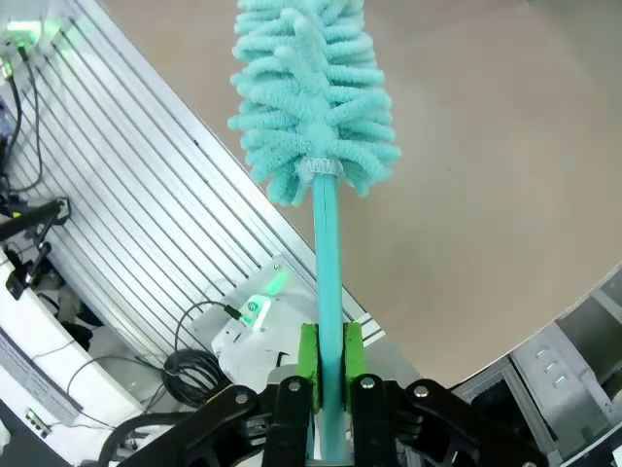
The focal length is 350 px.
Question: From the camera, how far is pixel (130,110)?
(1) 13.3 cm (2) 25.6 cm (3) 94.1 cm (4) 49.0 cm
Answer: (4) 49.0 cm

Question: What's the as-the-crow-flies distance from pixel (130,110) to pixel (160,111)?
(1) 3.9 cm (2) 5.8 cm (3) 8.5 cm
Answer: (2) 5.8 cm

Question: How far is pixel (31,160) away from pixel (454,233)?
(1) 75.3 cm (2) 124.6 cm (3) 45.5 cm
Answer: (1) 75.3 cm

